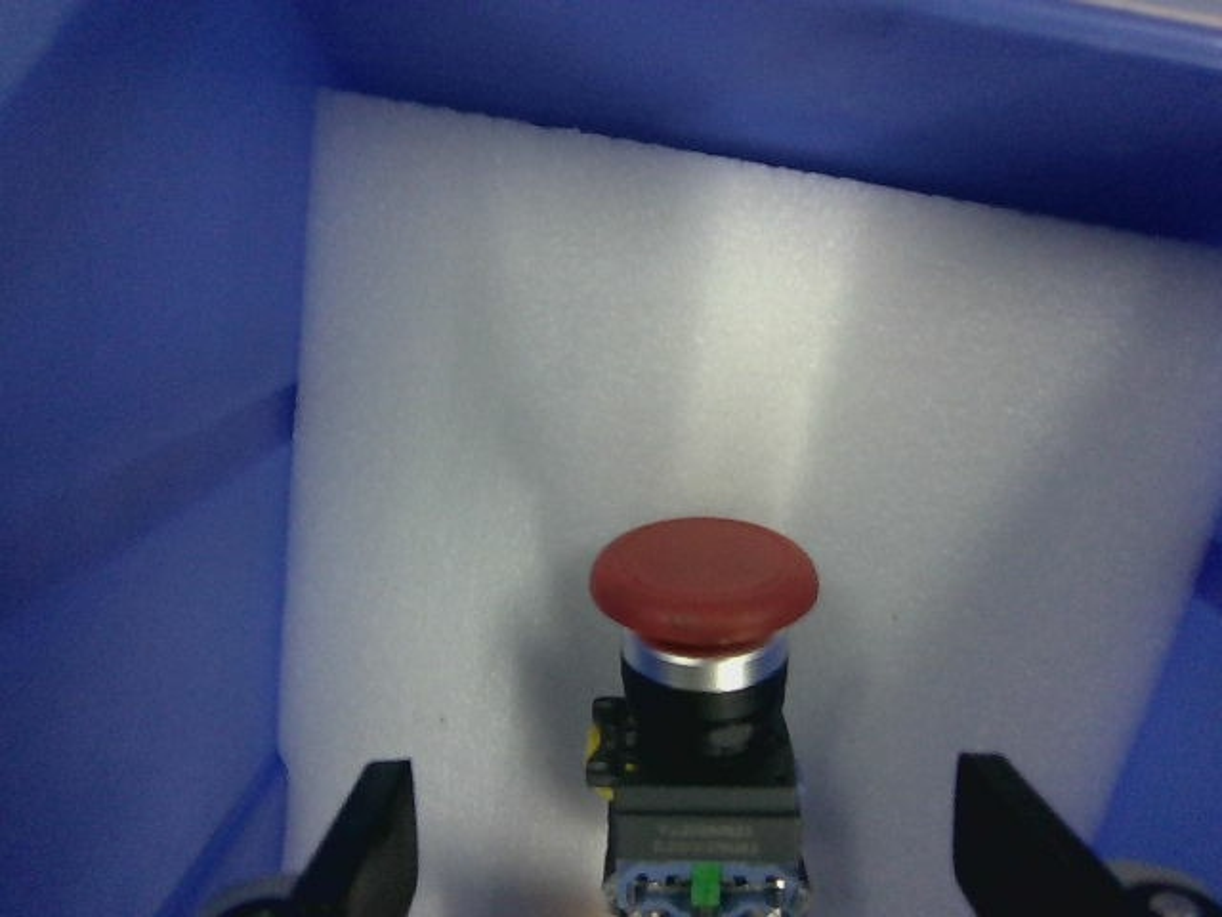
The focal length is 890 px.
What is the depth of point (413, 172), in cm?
15.9
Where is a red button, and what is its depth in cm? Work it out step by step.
Position in the image: (707, 587)
Edge pixels: (590, 586), (816, 586)
Size in pixels = 816 - 590 = 226 px
Actual size: about 4.1 cm
Distance from the camera = focal length * actual size / size in pixels = 890 * 4.1 / 226 = 16.1 cm
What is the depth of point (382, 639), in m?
0.184
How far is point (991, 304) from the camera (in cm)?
16.0
